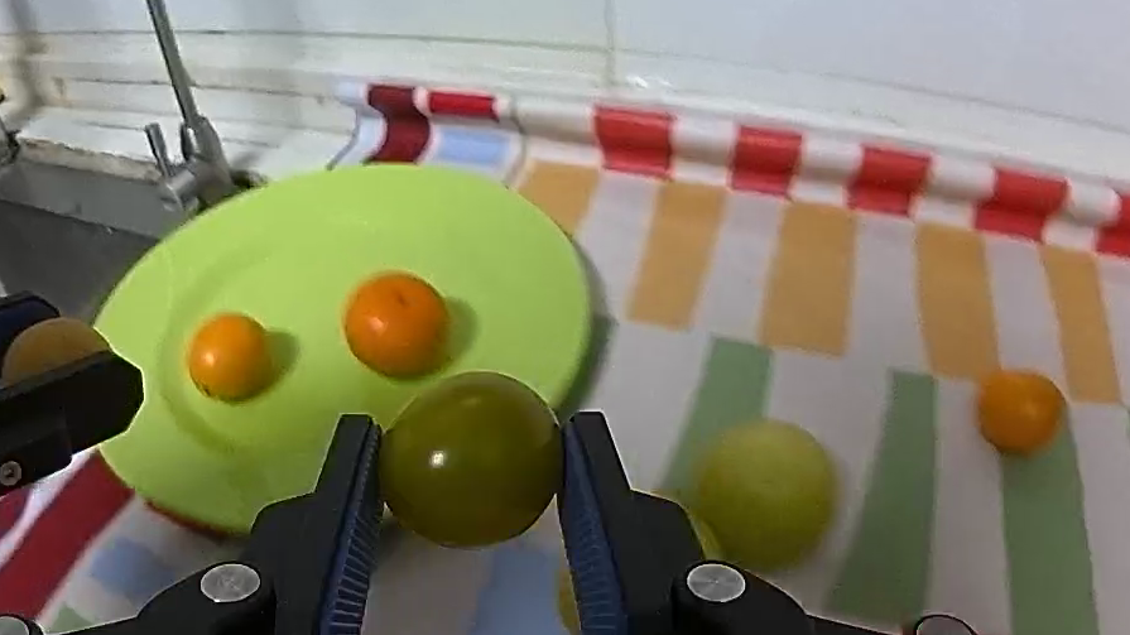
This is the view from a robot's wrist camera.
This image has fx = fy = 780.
Keeping the green round fruit at 475,453 visible while masking the tap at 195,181, from which side of the image should a card slide in: left or right?
(A) left
(B) right
(A) left

Sweeping your eyes across the image from right to left, which do you reach first, the green round fruit at 475,453 or the tap?
(A) the green round fruit
(B) the tap
(A) the green round fruit

In a y-up frame laid over the photo, is the y component of the offset vector from the green round fruit at 475,453 toward the tap negative or positive?
(A) positive
(B) negative
(A) positive

